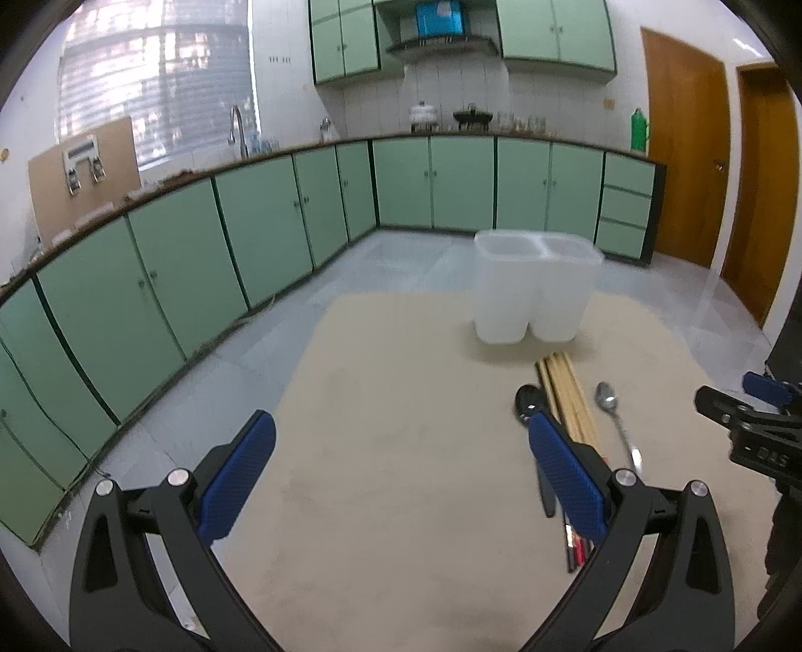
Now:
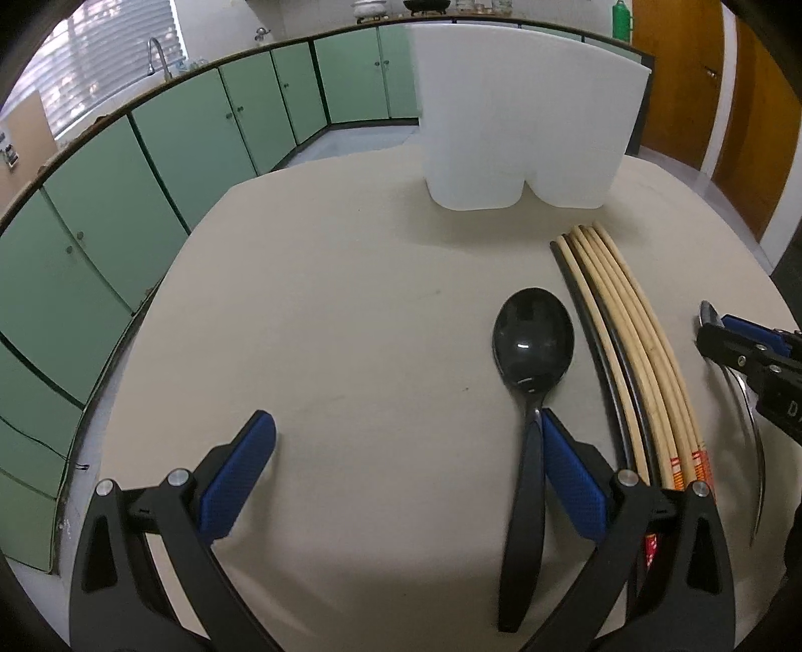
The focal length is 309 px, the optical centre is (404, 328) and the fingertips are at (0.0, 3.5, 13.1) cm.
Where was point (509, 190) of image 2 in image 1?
[519, 333]
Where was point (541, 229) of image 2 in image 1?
[533, 355]
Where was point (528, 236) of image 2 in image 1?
[525, 359]
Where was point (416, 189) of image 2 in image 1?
[467, 327]
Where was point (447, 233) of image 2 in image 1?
[483, 355]
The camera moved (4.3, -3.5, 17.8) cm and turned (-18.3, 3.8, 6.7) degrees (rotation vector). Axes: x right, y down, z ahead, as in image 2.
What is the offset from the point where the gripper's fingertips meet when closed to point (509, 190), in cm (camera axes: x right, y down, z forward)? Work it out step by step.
In image 1: (519, 333)
Lens distortion: too large to triangulate
Estimated depth ≈ 18.5 cm
Right of the camera ≈ 7.1 cm
Down from the camera ≈ -9.3 cm
From the fingertips = (right, down, depth) - fingertips = (7.1, -9.3, 18.5) - (0.0, 3.5, 13.1) = (7.1, -12.8, 5.4) cm
Would the fingertips close on that exact spot? no
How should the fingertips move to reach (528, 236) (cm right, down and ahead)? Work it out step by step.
In image 1: (525, 359)
Lens distortion: too large to triangulate
Estimated depth ≈ 18.0 cm
Right of the camera ≈ 7.9 cm
Down from the camera ≈ -5.9 cm
From the fingertips = (right, down, depth) - fingertips = (7.9, -5.9, 18.0) - (0.0, 3.5, 13.1) = (7.9, -9.4, 4.9) cm
Would the fingertips close on that exact spot? no
